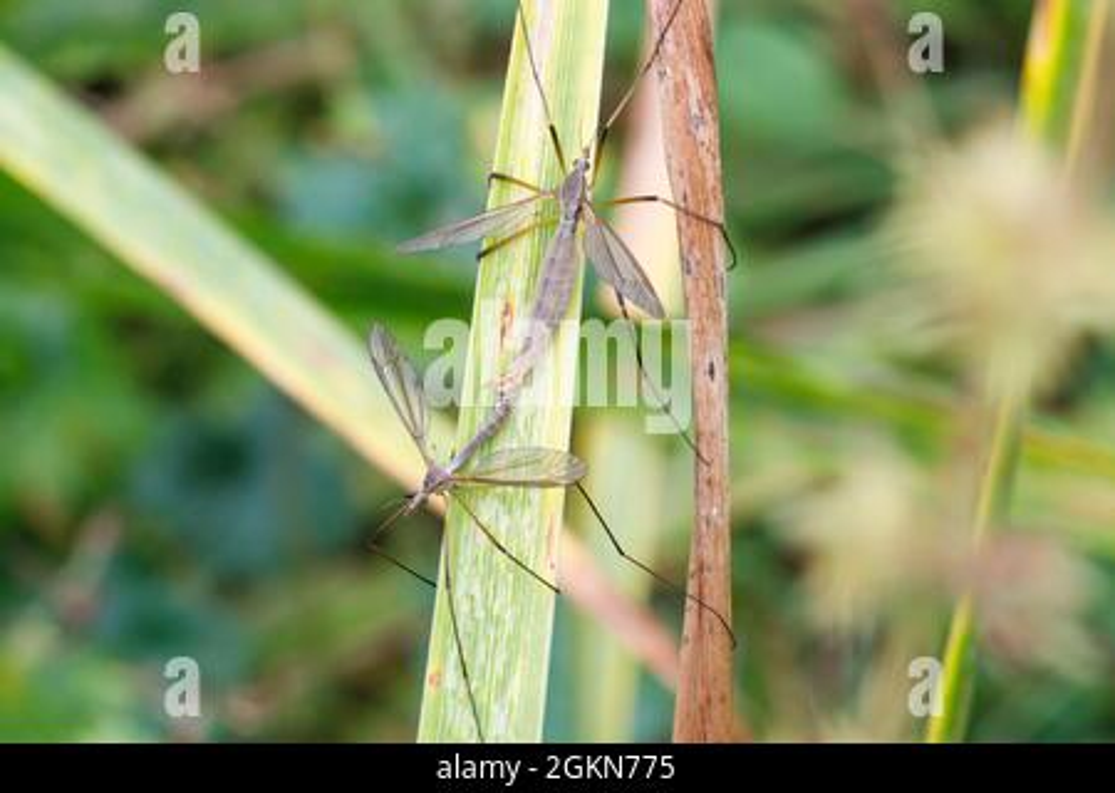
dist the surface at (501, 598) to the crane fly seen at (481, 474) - 13 millimetres.
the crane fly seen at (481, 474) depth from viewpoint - 236 millimetres.
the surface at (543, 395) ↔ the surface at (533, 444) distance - 5 millimetres.
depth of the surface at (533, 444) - 234 millimetres.
